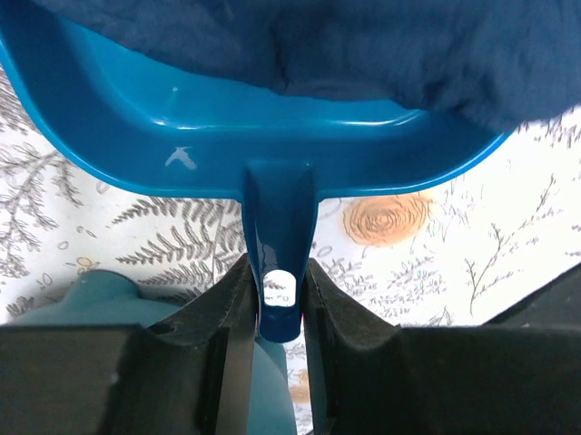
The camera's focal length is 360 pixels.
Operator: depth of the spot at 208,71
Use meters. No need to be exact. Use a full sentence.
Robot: In this image, the depth of the spot at 208,71 is roughly 0.10 meters.
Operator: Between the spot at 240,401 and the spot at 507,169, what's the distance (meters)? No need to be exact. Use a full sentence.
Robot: The spot at 507,169 lies at a distance from the spot at 240,401 of about 0.14 meters.
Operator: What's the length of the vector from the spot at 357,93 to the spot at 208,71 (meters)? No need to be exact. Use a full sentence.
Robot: The estimated distance from the spot at 208,71 to the spot at 357,93 is 0.04 meters.
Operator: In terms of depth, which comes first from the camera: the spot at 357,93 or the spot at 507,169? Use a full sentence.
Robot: Of the two, the spot at 357,93 and the spot at 507,169, the one nearest the camera is the spot at 357,93.
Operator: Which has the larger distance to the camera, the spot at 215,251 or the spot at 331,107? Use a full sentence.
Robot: For the spot at 215,251 versus the spot at 331,107, the deeper object is the spot at 215,251.
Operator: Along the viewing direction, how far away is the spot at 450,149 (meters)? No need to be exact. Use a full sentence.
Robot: The range from the camera to the spot at 450,149 is 0.09 meters.
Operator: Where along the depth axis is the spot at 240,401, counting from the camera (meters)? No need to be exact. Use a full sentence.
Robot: The camera is separated from the spot at 240,401 by 0.10 meters.
